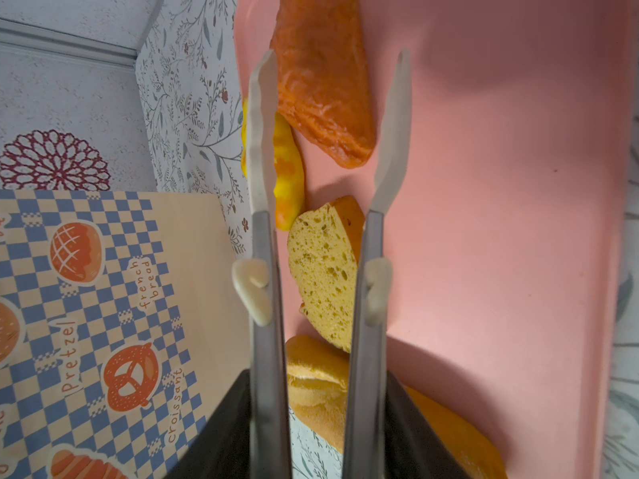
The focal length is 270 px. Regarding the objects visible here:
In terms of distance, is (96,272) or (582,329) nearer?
(582,329)

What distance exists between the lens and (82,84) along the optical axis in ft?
1.85

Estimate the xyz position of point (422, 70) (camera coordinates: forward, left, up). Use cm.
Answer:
(15.4, -6.0, 9.2)

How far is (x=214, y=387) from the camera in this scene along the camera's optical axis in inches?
11.64

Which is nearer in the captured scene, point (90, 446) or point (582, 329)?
point (582, 329)

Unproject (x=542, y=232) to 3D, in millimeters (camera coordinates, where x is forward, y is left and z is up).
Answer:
(131, -109, 3)

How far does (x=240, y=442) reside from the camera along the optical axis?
0.08m

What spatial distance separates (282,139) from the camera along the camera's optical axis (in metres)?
0.23

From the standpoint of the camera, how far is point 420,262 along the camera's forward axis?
0.18 meters

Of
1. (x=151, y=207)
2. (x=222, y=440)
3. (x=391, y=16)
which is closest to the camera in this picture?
(x=222, y=440)

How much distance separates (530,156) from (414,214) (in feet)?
0.21

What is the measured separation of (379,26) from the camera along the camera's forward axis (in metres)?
0.17

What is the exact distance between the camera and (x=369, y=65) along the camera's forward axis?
0.583 ft

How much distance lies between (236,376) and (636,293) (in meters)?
0.33

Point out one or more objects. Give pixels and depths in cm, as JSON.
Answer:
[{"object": "brown croissant", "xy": [323, 90], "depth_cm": 16.3}]

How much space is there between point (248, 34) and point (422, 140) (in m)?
0.21

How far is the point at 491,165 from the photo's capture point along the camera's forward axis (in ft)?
0.46

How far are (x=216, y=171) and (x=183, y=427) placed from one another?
291 mm
